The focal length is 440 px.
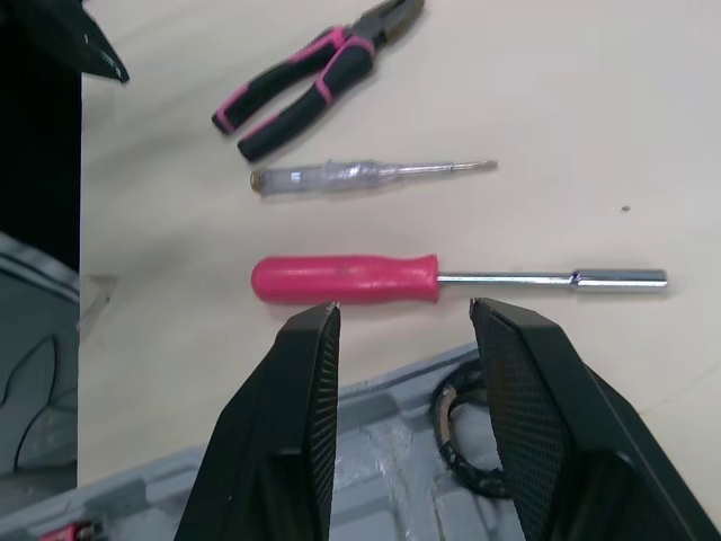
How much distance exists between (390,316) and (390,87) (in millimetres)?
160

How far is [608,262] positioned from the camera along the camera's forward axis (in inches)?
7.75

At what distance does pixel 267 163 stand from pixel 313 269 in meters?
0.102

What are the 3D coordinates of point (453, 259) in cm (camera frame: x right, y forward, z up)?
(4.4, 21.5, 0.6)

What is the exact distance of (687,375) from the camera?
0.555 ft

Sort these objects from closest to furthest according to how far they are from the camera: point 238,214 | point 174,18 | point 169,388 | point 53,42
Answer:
point 53,42 < point 169,388 < point 238,214 < point 174,18

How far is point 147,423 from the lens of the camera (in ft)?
0.701

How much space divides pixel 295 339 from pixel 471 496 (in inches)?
4.59

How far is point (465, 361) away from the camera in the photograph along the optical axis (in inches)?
6.93

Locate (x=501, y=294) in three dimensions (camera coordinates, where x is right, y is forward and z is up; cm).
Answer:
(6.2, 19.9, -1.0)

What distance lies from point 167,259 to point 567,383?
0.245 metres

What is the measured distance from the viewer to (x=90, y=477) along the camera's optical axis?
0.206 metres

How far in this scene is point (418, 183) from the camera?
0.242 metres

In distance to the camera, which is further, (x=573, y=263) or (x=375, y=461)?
(x=573, y=263)

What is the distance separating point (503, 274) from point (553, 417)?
0.475ft

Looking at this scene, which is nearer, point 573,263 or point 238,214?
point 573,263

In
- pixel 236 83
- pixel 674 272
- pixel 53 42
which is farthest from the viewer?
pixel 236 83

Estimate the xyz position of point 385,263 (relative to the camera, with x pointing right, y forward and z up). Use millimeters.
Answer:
(10, 203, 4)

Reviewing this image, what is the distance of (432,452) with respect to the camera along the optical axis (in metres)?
0.169

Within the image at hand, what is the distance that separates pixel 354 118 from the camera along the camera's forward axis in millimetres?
278

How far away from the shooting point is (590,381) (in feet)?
0.215

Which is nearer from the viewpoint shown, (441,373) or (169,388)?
(441,373)

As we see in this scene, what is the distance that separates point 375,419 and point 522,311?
0.107 m
